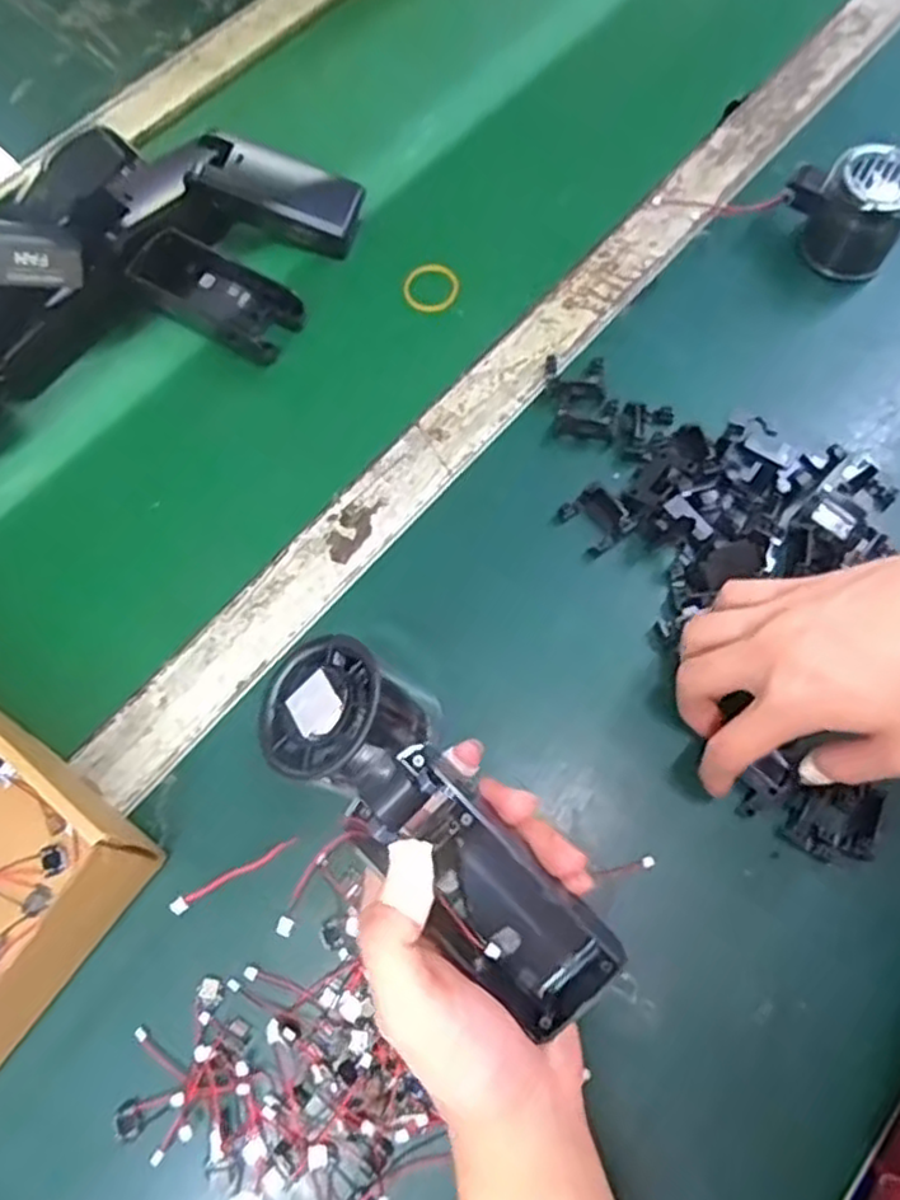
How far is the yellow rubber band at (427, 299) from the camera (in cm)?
52.3
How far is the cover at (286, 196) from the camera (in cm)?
52.1
